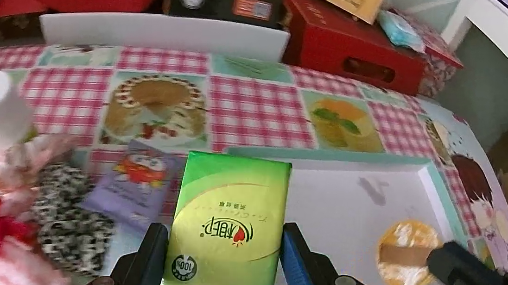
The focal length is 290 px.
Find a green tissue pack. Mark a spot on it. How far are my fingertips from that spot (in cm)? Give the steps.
Where the fingertips would meet: pixel (220, 232), depth ≈ 13.1 cm
Green tissue pack: pixel (229, 226), depth ≈ 11.2 cm
Forward = object depth - fingertip depth = 11.2 - 13.1 = -1.9 cm
Right of the fingertips ≈ 0.4 cm
Down from the fingertips ≈ -0.7 cm
Distance = √(forward² + right² + down²) = √((-1.9)² + 0.4² + (-0.7)²) = 2.1 cm
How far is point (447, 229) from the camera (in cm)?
26.8
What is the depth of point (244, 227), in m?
0.111
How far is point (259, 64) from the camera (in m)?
0.393
